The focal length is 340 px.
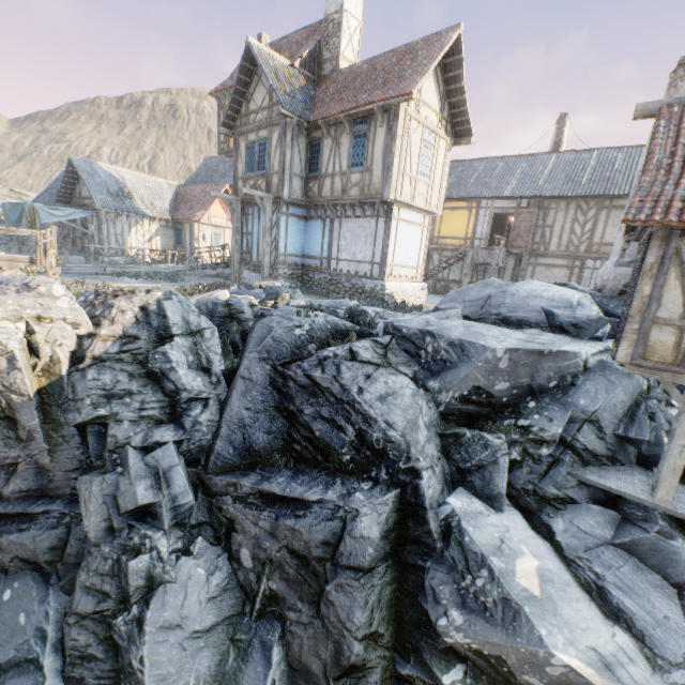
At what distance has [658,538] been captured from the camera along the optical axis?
7.80 m

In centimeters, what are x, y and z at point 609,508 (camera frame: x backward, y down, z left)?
(-929, 451, -724)

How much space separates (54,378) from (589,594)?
1288 cm

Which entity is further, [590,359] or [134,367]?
[590,359]

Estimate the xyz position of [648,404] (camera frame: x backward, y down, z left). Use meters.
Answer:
(-9.33, 1.68, -8.32)

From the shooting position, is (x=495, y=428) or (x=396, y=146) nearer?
(x=495, y=428)

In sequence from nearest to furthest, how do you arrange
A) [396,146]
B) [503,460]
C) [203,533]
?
[203,533] < [503,460] < [396,146]

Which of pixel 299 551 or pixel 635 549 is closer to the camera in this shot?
pixel 299 551

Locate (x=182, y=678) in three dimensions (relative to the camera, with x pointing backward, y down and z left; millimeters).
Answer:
(-6680, 6544, 3121)

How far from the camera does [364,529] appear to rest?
6918mm

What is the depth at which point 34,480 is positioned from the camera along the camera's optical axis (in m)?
7.55

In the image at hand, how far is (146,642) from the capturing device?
6.67 metres

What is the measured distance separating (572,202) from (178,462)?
20.9 m

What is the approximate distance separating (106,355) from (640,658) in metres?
13.0

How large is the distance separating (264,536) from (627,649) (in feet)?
25.8

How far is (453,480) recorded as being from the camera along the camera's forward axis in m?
8.34

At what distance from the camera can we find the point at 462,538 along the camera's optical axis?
23.6 feet

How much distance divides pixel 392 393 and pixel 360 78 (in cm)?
1341

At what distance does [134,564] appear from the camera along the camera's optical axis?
687 cm

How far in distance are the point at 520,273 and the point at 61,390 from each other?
20831mm

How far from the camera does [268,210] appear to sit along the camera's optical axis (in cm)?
1491

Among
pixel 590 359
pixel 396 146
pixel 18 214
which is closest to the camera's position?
pixel 590 359

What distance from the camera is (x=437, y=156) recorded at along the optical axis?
46.1ft
